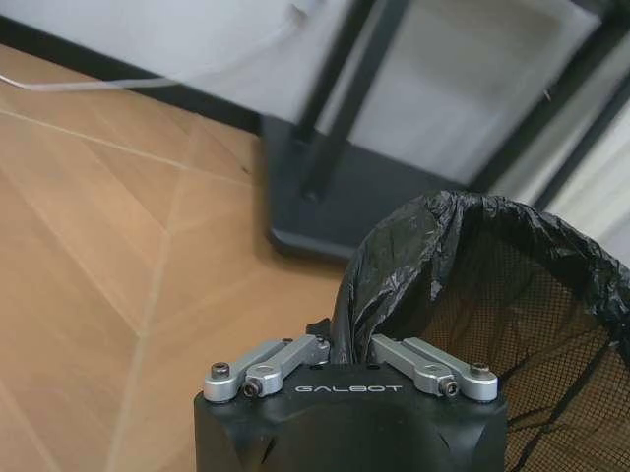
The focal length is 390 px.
The distance separating the spot at pixel column 436, row 147 and the trash bin near column 492, row 294 is roughly 92.0 cm.
The 3D distance between the spot at pixel column 512, row 99 and the spot at pixel column 124, row 170 comes to 95.7 cm.
Measured from the camera, the trash bin near column 492, row 294 is 25.3 cm away.
In the depth comparison of the spot at pixel column 586, row 22 and the spot at pixel column 533, row 253, the closer one is the spot at pixel column 533, row 253.
Checking the spot at pixel column 139, row 383 against the spot at pixel column 124, row 170, the farther from the camera turns out to be the spot at pixel column 124, row 170.
In camera coordinates, the spot at pixel column 197, row 209 has a depth of 70.3 cm.
Along the camera's viewing axis, the spot at pixel column 436, row 147 is 109.2 cm out.
The range from the camera to the spot at pixel column 512, row 99 is 101.9 cm.
